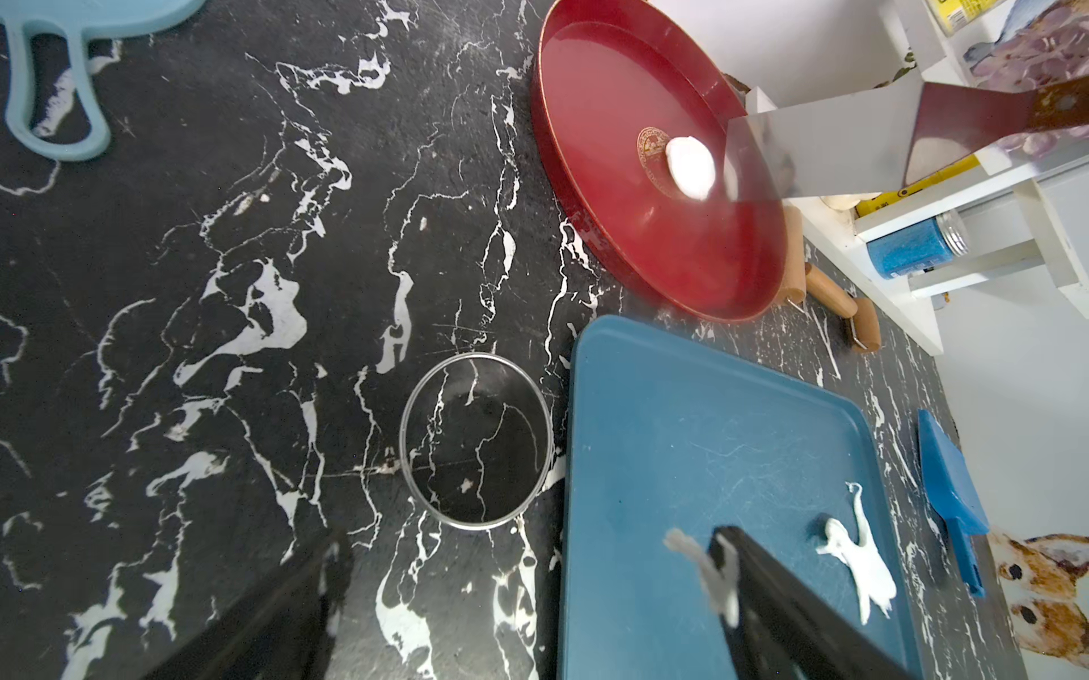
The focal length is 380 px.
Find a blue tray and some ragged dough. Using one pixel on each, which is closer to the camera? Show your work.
Blue tray: pixel (705, 442), depth ≈ 27.6 cm
Ragged dough: pixel (689, 159), depth ≈ 36.8 cm
Depths: 27.6 < 36.8
Closer: blue tray
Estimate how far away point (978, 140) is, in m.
0.250
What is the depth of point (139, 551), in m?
0.129
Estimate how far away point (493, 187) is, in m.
0.246
